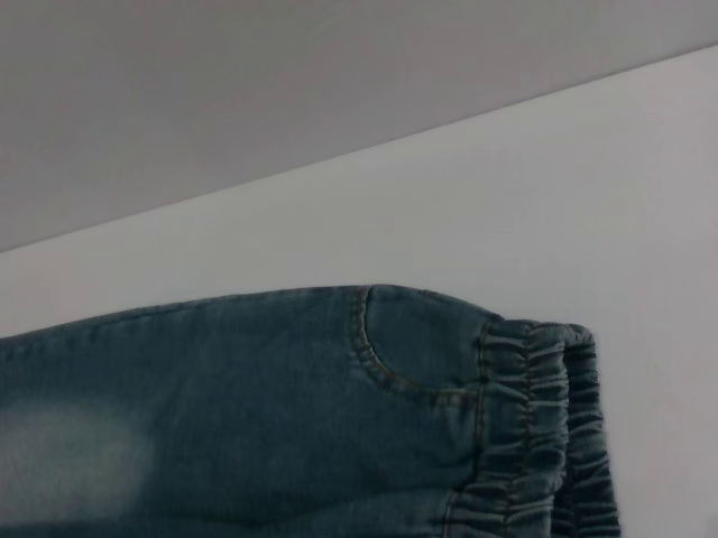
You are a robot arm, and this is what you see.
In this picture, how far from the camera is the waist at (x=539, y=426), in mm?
311

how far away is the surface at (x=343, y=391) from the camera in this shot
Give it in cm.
37.5

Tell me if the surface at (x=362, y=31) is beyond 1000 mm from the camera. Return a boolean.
False

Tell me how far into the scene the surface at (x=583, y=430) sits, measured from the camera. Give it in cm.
31.9

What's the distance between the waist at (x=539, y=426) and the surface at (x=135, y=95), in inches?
13.1

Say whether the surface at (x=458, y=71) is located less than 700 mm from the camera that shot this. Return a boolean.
True

